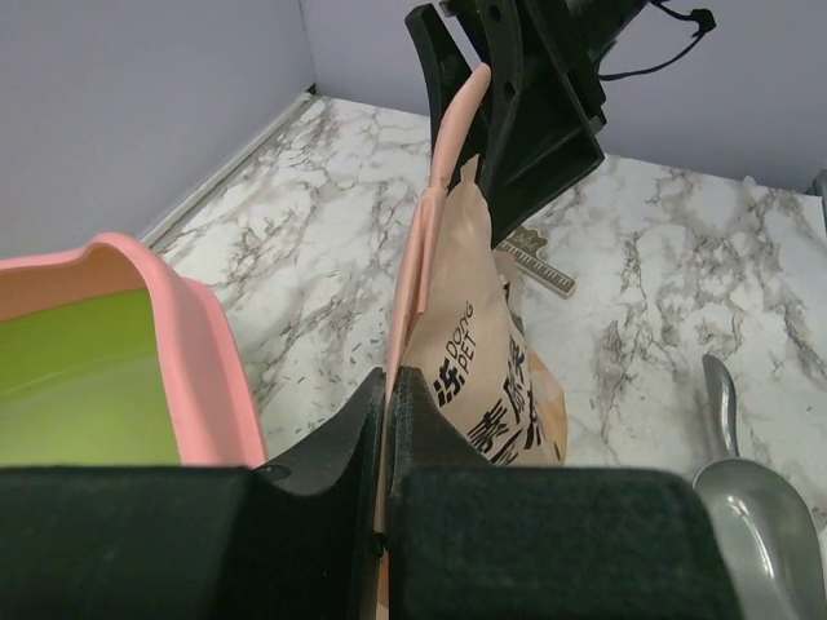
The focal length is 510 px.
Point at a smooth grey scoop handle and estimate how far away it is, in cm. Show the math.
Position in the image: (719, 380)
Endpoints: (716, 358), (730, 457)
Apparent span = sqrt((730 - 716)^2 + (457 - 358)^2) = 100 px
Physical span: about 7.9 cm
Depth = focal length * physical span / apparent span = 510 * 7.9 / 100 = 40.3 cm
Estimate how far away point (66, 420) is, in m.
0.429
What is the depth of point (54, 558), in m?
0.030
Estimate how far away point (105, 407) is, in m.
0.437
